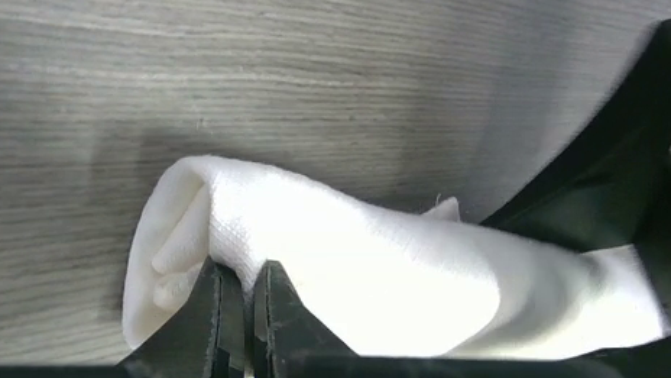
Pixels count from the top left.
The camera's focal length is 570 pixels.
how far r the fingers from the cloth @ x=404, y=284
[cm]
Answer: 5.2 cm
